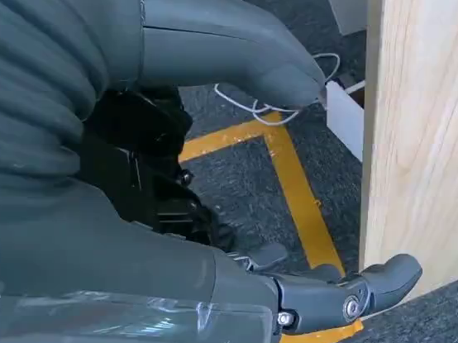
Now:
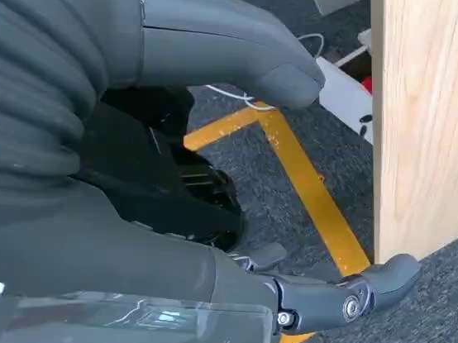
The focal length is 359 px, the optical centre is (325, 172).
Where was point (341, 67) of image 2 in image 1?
[352, 93]
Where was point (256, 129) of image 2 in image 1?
[260, 143]
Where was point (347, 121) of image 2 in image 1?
[350, 148]
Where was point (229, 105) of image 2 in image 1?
[237, 115]
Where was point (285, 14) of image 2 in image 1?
[305, 29]
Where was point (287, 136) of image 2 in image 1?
[289, 155]
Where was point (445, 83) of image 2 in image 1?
[440, 158]
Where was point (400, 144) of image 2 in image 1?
[389, 208]
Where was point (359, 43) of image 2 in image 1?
hidden
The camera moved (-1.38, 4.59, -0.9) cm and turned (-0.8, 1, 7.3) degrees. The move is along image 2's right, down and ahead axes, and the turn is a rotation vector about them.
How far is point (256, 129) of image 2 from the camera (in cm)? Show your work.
Match in image 1: (260, 143)
Lens distortion: small
Corrected for the turn = (260, 143) rotated by (0.8, -1, -7.3) degrees = (250, 147)
Disparity in y = 147 - 129 = 18 px
Pixels from centre = 147 - 172 = -25 px
Depth = (focal length · move down - pixels from centre · move ahead) / disparity = (359 · 4.59 - (-25) · (-0.9)) / 18 = (1647.81 - 22.5) / 18 = 1625.31 / 18 = 90.3 cm
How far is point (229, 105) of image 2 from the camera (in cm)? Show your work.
Match in image 1: (237, 115)
Lens distortion: small
Corrected for the turn = (237, 115) rotated by (0.8, -1, -7.3) degrees = (223, 122)
Disparity in y = 122 - 105 = 17 px
Pixels from centre = 122 - 172 = -50 px
Depth = (focal length · move down - pixels from centre · move ahead) / disparity = (359 · 4.59 - (-50) · (-0.9)) / 17 = (1647.81 - 45) / 17 = 1602.81 / 17 = 94.3 cm
